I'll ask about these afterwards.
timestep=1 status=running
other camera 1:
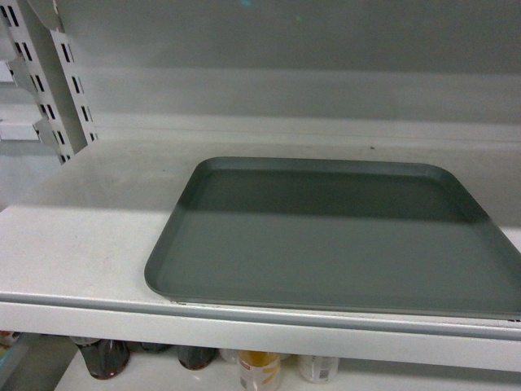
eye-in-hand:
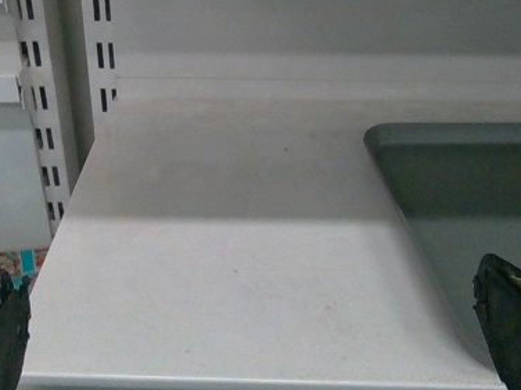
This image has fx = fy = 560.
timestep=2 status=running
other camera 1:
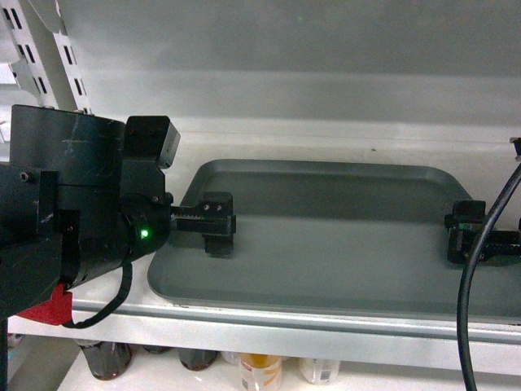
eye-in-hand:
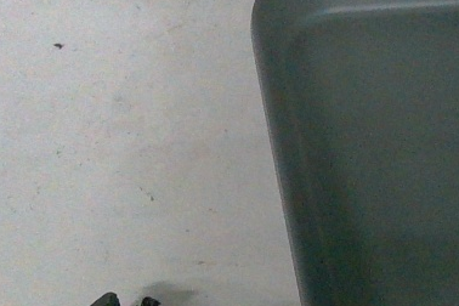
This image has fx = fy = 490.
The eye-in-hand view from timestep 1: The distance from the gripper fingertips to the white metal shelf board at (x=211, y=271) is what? 9.6 inches
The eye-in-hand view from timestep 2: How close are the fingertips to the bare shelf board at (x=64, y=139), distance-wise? 3.1 inches
